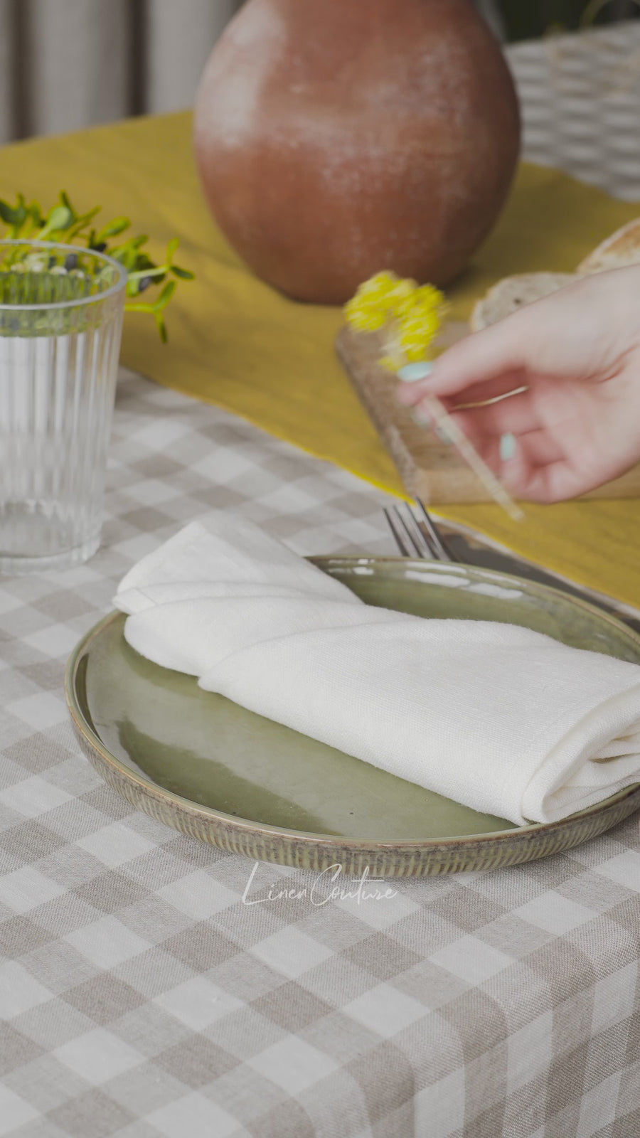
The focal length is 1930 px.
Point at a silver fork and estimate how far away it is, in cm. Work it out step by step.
Location: (417, 533)
Endpoints: (385, 506), (454, 560)
Apparent size = √((454 − 385)² + (560 − 506)²) = 88 px
Physical size ≈ 3.9 cm
Distance = focal length × physical size / apparent size = 1930 × 3.9 / 88 = 85.5 cm
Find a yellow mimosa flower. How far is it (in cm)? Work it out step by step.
Location: (397, 316)
Endpoints: (359, 287), (432, 339)
Apparent size = √((432 − 359)² + (339 − 287)²) = 90 px
Physical size ≈ 3.6 cm
Distance = focal length × physical size / apparent size = 1930 × 3.6 / 90 = 77.2 cm
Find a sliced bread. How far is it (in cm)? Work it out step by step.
Location: (515, 296)
Endpoints: (469, 321), (575, 273)
Apparent size = √((575 − 469)² + (321 − 273)²) = 116 px
Physical size ≈ 6.8 cm
Distance = focal length × physical size / apparent size = 1930 × 6.8 / 116 = 113.1 cm
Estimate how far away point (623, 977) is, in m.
0.661
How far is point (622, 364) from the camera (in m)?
0.925
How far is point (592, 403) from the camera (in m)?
0.956
